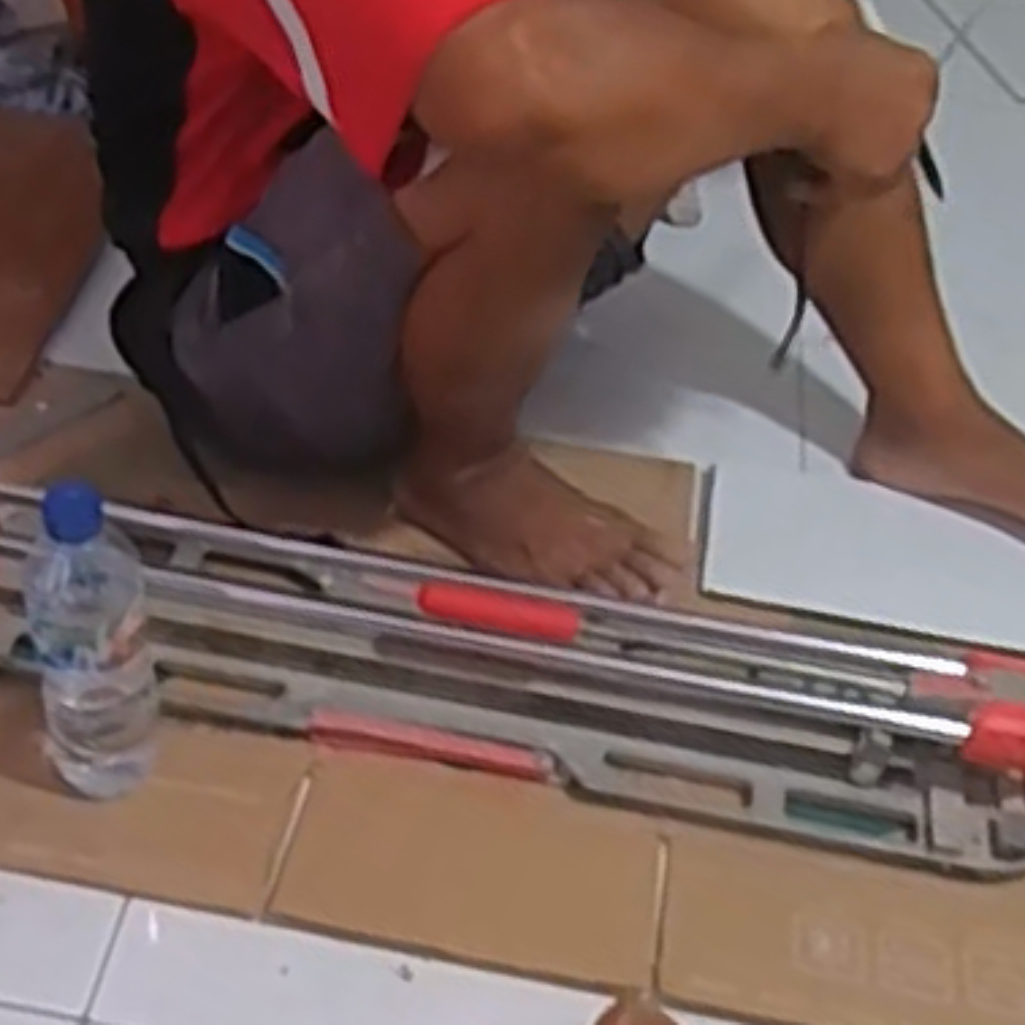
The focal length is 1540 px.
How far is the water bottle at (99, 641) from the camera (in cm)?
90.5
